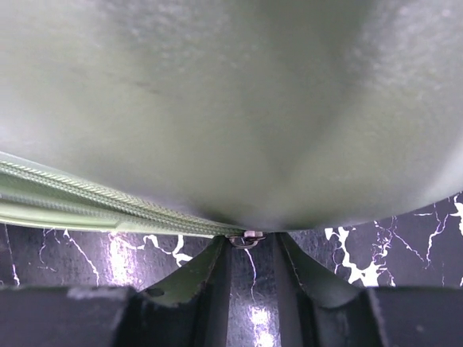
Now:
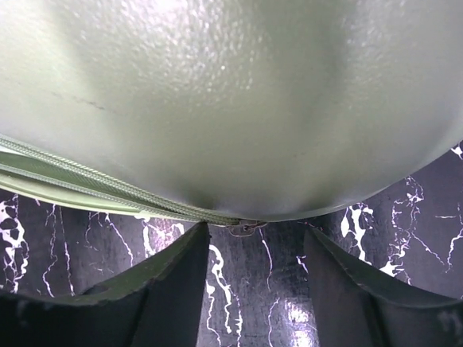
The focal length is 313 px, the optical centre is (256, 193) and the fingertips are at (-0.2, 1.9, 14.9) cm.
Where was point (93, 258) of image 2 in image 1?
[49, 280]
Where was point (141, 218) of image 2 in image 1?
[107, 232]
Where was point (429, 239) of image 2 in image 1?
[409, 237]
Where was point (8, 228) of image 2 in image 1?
out of view
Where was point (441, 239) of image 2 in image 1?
[420, 236]
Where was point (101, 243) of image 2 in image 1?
[59, 262]
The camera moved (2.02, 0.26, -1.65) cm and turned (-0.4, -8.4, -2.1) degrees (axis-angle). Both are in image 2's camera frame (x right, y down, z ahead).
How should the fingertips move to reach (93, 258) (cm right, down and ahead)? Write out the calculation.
Same point in image 1: (49, 280)
Lens distortion: small
Without the rotation = (49, 280) rotated by (0.4, 8.4, 2.1) degrees = (107, 265)
Shift in x = 107 - 93 = 14 px
Pixels from centre = 107 - 256 = -149 px
Depth = (focal length * move right - pixels from centre * move ahead) / shift = (313 * 2.02 - (-149) * (-1.65)) / 14 = (632.26 - 245.85) / 14 = 386.41 / 14 = 27.6 cm
Right of the camera: about -14.6 cm
Down from the camera: about 5.8 cm
From the fingertips = (right, down, depth) - fingertips = (-14.6, 5.8, 27.6) - (-0.2, 1.9, 14.9) = (-14.4, 3.9, 12.7) cm
Would the fingertips close on that exact spot? no
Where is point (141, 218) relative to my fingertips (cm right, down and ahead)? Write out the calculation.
Same point in image 1: (107, 232)
Lens distortion: small
Without the rotation = (107, 232) rotated by (0.4, 8.4, 2.1) degrees = (159, 223)
Shift in x = 159 - 141 = 18 px
Pixels from centre = 159 - 256 = -97 px
Depth = (focal length * move right - pixels from centre * move ahead) / shift = (313 * 2.02 - (-97) * (-1.65)) / 18 = (632.26 - 160.05) / 18 = 472.21 / 18 = 26.2 cm
Right of the camera: about -9.8 cm
Down from the camera: about 2.1 cm
From the fingertips = (right, down, depth) - fingertips = (-9.8, 2.1, 26.2) - (-0.2, 1.9, 14.9) = (-9.6, 0.2, 11.3) cm
Would the fingertips close on that exact spot? no
